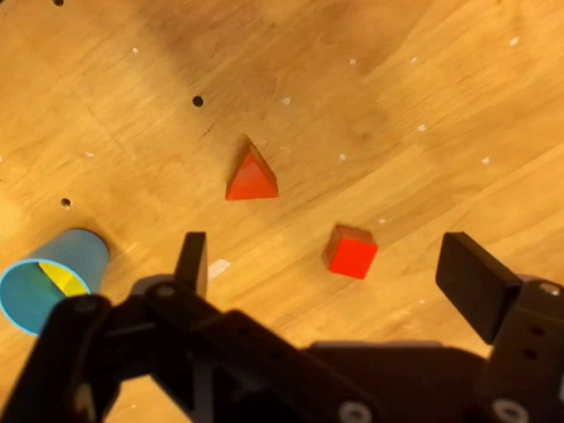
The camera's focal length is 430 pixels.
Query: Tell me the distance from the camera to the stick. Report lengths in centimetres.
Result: I can't answer that: there isn't a stick in the photo.
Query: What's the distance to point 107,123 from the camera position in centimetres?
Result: around 39.1 centimetres
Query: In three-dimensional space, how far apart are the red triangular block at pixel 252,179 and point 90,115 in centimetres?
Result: around 16.2 centimetres
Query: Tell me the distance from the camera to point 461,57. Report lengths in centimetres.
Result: around 39.5 centimetres
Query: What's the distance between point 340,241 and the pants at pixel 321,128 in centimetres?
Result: I don't see any pants in this image.
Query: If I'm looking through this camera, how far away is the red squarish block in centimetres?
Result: around 42.9 centimetres
